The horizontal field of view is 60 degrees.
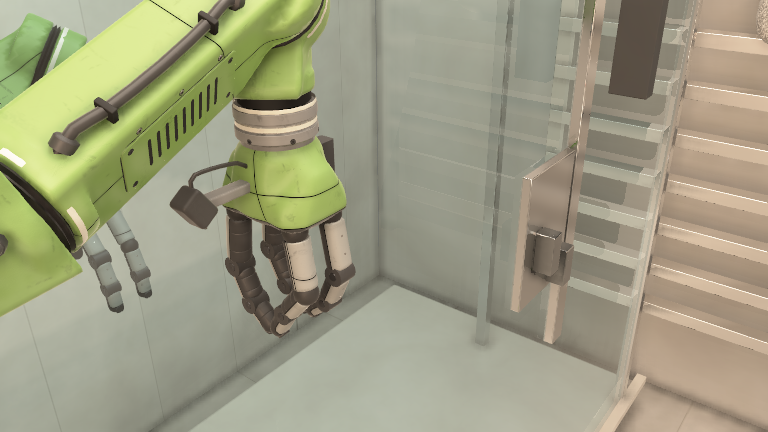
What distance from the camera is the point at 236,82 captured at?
1.361ft

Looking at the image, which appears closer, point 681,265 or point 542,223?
point 542,223

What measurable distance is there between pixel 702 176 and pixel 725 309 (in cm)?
42.1

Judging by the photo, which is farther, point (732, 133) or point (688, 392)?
point (688, 392)

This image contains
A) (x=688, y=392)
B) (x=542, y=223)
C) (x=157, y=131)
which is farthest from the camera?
(x=688, y=392)

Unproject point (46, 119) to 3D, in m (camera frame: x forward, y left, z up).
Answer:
(0.321, 0.162, 0.046)

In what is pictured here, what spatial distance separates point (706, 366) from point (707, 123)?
0.784 meters

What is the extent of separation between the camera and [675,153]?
1.930 metres

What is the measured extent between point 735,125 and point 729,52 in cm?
19.6

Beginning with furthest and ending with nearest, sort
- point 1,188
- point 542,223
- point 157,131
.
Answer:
point 542,223
point 157,131
point 1,188

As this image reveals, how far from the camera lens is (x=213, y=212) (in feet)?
1.463

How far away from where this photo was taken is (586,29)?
1.031m

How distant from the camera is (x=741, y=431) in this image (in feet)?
6.756

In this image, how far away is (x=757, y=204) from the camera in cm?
166.7

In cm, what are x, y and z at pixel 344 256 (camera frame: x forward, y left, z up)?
(51.4, 3.0, -3.1)

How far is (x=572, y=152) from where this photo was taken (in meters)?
1.106

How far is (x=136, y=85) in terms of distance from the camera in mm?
334

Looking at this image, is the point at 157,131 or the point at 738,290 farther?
the point at 738,290

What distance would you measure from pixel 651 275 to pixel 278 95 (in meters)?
1.924

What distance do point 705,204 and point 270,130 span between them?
5.860 feet

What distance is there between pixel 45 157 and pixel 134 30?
90 millimetres

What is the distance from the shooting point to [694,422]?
82.48 inches

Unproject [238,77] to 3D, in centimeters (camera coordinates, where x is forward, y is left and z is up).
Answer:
(41.3, 9.0, 8.5)
